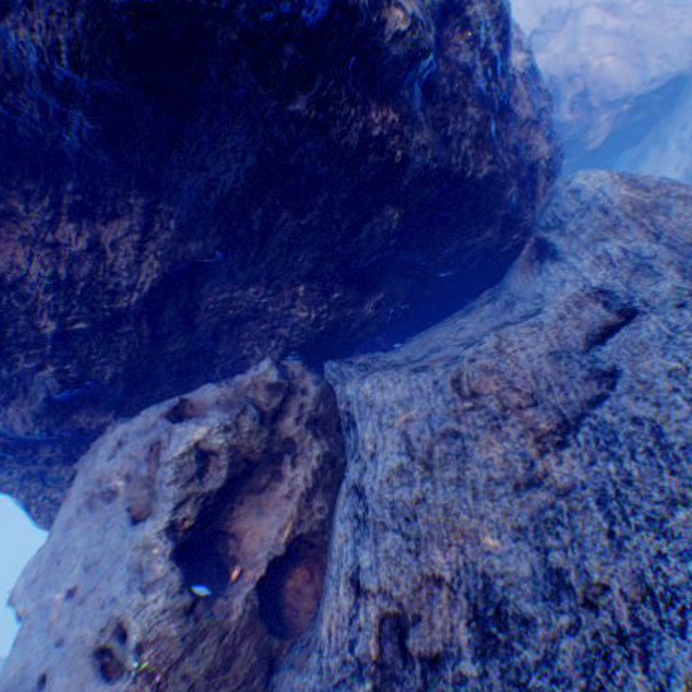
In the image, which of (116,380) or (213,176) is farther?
(116,380)

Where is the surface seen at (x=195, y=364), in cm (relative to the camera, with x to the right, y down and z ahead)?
(-147, 16, 476)

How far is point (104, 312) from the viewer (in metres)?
3.84

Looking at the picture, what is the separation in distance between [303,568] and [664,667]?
2705 mm

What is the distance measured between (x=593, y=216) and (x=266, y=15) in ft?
10.4

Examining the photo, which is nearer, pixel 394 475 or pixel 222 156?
pixel 222 156

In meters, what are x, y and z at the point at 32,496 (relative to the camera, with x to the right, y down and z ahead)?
(-3.30, 1.55, 5.25)

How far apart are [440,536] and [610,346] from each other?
5.45 ft

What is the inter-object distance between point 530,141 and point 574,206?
1203 mm

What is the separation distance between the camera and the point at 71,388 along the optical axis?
4146 millimetres

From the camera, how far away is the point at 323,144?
3.26 meters

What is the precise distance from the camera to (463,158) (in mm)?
3906

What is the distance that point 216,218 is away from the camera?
367 centimetres

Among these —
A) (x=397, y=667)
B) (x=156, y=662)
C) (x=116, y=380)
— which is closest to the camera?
(x=397, y=667)

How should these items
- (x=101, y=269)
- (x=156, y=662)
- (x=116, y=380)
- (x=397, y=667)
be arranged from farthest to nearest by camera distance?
(x=116, y=380) > (x=101, y=269) > (x=156, y=662) > (x=397, y=667)

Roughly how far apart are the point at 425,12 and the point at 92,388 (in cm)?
405

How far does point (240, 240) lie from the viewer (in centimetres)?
392

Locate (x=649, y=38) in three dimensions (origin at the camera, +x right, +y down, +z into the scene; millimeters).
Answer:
(7020, -7131, 10467)

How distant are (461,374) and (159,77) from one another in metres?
2.88

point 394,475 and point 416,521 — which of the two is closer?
point 416,521

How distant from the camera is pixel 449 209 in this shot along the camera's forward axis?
4355mm

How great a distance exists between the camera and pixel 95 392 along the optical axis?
14.1 feet

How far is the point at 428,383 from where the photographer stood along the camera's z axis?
3922 millimetres
